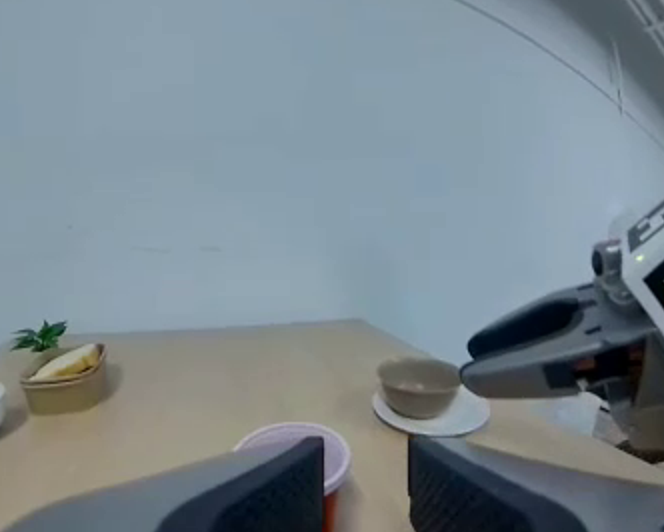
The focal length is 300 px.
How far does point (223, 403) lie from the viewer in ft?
1.276

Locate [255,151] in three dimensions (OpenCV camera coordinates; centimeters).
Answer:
(-22.6, -33.6, 85.5)

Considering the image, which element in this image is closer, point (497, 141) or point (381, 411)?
point (381, 411)

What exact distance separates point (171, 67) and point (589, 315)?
3.572 feet

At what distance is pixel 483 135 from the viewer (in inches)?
43.37

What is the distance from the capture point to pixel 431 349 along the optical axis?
1.040m

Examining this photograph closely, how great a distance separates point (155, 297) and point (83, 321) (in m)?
0.229

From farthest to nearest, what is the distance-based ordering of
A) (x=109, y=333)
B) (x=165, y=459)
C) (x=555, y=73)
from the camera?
(x=555, y=73) > (x=109, y=333) > (x=165, y=459)

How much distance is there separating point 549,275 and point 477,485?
5.088 feet

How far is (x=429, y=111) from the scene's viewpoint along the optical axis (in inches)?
40.23

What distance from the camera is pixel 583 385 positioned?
5.10 inches

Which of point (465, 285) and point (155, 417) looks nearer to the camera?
point (155, 417)

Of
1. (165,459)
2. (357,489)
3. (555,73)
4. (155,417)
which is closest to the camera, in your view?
(357,489)

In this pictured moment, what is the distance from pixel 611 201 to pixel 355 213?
1775 millimetres

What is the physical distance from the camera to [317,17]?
35.09 inches

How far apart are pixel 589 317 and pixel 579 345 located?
0.090 feet

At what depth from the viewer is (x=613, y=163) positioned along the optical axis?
1457 millimetres

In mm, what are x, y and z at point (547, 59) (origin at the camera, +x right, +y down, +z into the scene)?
(1135, -1168, 1251)

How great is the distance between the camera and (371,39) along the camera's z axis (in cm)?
95.0

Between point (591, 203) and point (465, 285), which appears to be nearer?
point (465, 285)

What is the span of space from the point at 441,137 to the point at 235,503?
119.5 centimetres

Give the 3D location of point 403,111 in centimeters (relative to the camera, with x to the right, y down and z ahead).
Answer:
(24.0, -55.0, 99.0)

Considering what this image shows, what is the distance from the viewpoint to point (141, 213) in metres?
0.770
